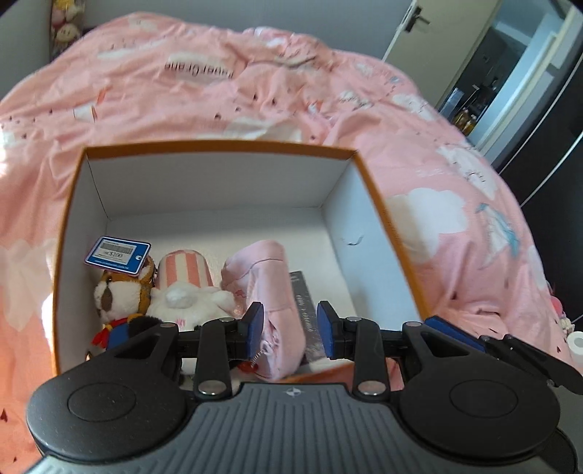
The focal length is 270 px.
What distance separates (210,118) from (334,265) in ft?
0.939

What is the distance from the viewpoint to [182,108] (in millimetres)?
372

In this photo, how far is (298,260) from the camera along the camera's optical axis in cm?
33.8

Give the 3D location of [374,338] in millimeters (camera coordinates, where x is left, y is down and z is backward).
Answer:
(-28, 33, -88)

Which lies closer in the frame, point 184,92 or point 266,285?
point 266,285

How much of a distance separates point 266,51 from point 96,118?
1.703 feet

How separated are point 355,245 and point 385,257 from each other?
5.3cm

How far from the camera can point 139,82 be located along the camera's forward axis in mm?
442

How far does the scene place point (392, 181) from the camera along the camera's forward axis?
15.15 inches

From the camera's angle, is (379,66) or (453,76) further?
(453,76)

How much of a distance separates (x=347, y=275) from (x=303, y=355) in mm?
142

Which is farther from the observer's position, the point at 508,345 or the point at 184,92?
the point at 184,92

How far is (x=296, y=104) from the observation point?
54.6cm

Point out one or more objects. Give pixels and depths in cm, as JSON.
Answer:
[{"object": "small fox plush", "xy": [117, 295], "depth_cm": 18.7}, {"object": "striped white plush", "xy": [186, 288], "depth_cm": 20.7}, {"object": "pink pouch", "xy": [266, 292], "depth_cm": 21.3}, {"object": "blue price tag", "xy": [118, 253], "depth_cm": 21.1}, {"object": "pink duvet", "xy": [255, 91], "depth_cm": 52.3}]

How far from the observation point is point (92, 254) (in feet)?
0.658

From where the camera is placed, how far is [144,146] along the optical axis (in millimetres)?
214

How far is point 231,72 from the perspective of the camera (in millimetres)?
554

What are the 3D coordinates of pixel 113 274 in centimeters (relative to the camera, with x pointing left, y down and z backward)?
(15.5, 2.6, -19.6)
